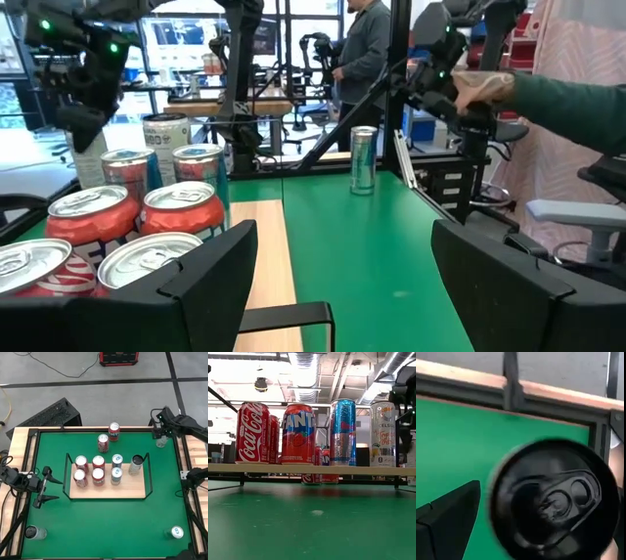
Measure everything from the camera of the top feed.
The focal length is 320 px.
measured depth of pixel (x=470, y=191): 91.0 centimeters
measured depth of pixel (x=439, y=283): 41.4 centimeters
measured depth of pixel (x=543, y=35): 227.3 centimeters
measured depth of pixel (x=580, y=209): 81.8 centimeters
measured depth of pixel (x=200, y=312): 6.6 centimeters
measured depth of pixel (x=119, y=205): 24.9 centimeters
